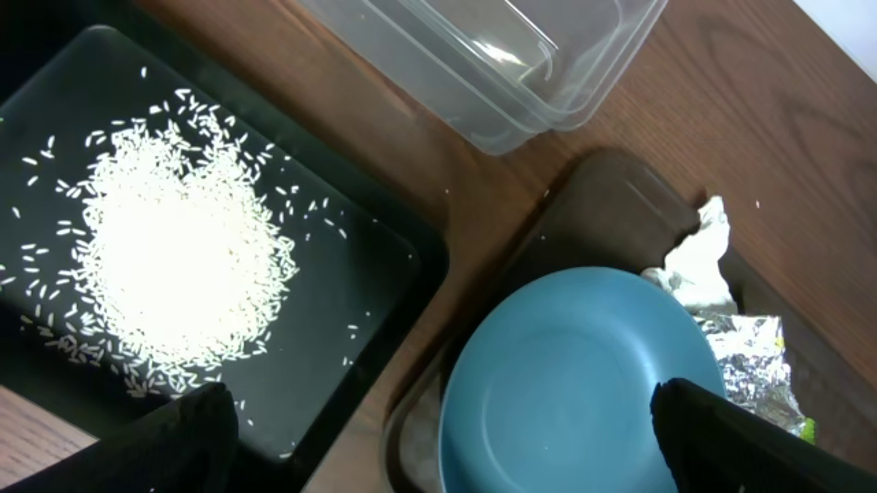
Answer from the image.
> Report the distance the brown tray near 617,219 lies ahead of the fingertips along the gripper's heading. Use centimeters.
25.1cm
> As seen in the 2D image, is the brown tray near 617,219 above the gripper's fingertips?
yes
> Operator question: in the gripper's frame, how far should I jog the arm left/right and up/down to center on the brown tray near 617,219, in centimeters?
right by 13.7cm; down by 6.2cm
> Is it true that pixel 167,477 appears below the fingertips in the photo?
yes
